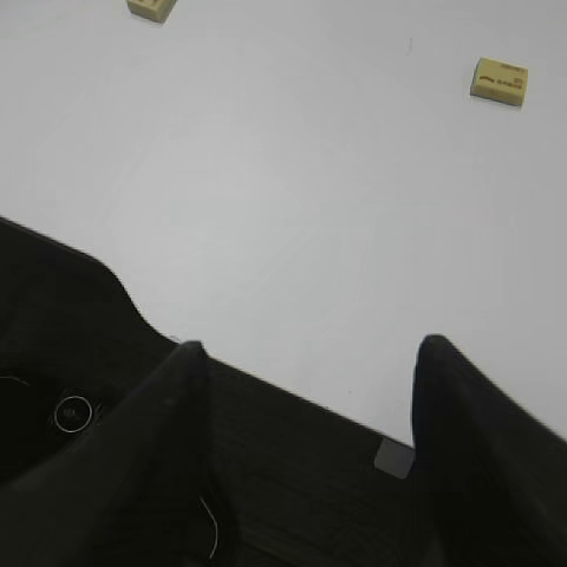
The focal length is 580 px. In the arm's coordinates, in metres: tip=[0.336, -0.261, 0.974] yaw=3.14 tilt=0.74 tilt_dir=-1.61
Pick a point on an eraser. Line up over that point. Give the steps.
Eraser: pixel (500, 82)
Where the gripper would land: (293, 440)
Gap right in the image ≈ 0.124 m
Gap up in the image ≈ 0.201 m
Image right, in the arm's axes = (cos(yaw), sin(yaw)) = (cos(3.14), sin(3.14)) = (-1.000, 0.002)
Image up, in the arm's axes = (-sin(yaw), cos(yaw)) = (-0.002, -1.000)
Move = gap right × image right + gap up × image up = 0.124 × (-1.000, 0.002) + 0.201 × (-0.002, -1.000) = (-0.124, -0.201) m
Goal = tip + move = (0.336, -0.261) + (-0.124, -0.201) = (0.212, -0.462) m
Distance to move = √((-0.124)² + (-0.201)²) = 0.236 m
Lined up to begin with (within 0.02 m)? 0.236 ≥ 0.02, so no
